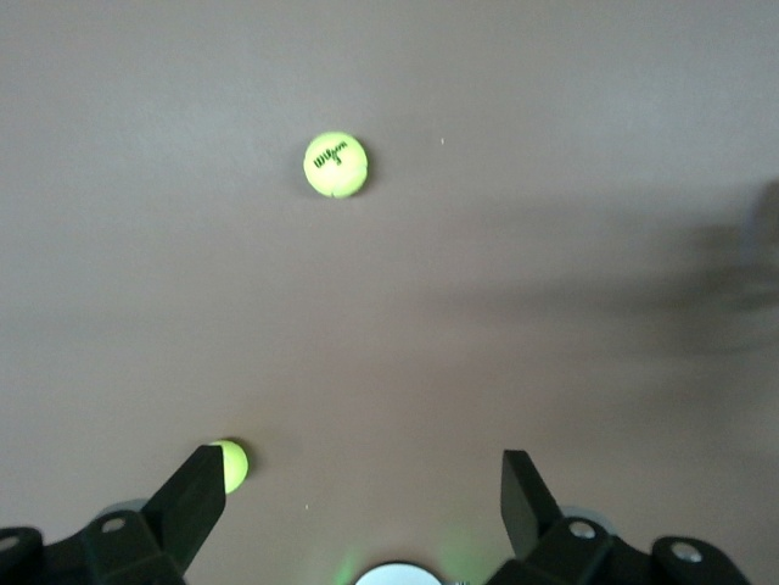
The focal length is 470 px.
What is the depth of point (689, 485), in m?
0.652
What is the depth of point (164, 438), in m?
0.646
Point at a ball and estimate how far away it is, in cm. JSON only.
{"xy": [336, 161], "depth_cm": 48.8}
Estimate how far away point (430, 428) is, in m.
0.635
